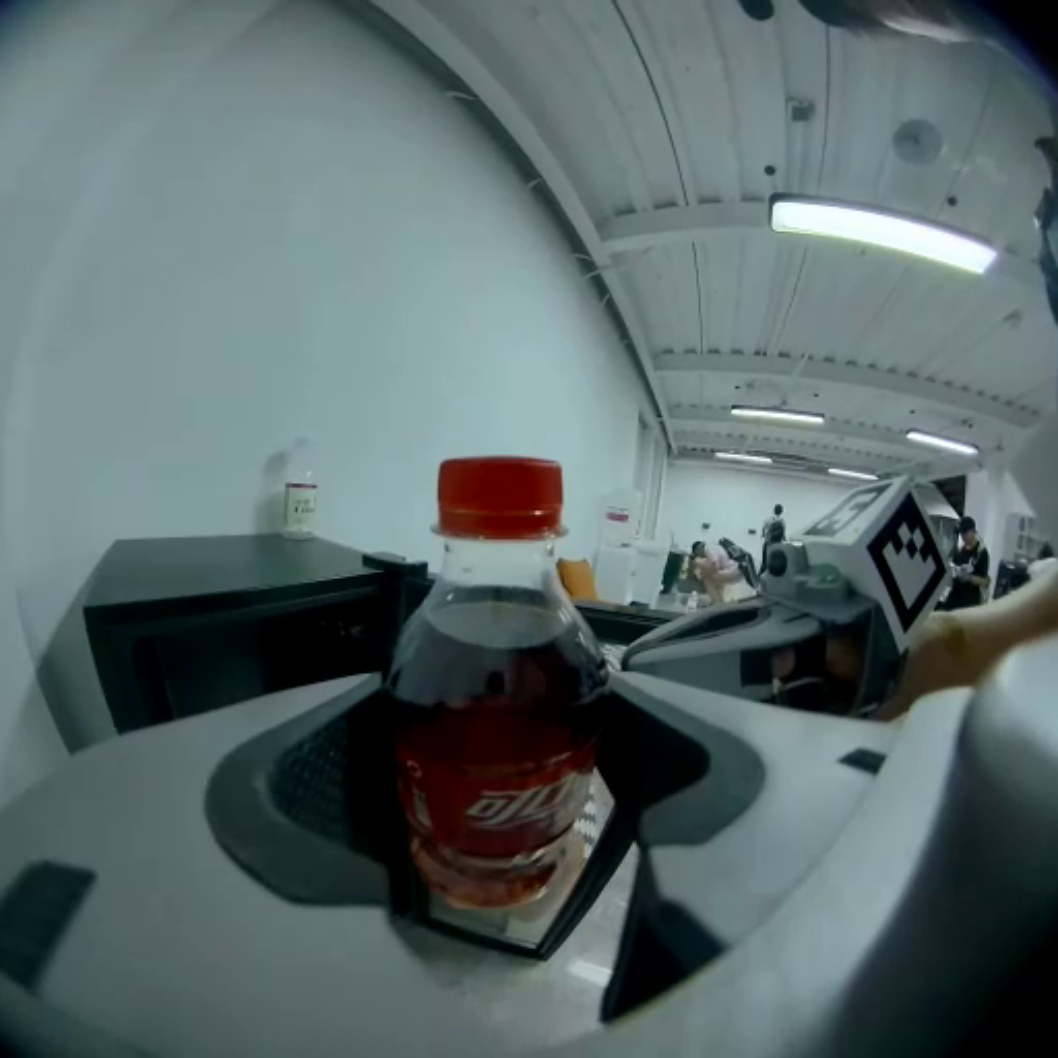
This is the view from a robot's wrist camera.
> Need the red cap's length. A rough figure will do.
4 cm
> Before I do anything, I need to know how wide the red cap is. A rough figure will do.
2 cm
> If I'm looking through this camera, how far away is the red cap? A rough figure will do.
9 cm
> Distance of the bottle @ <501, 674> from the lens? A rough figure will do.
8 cm
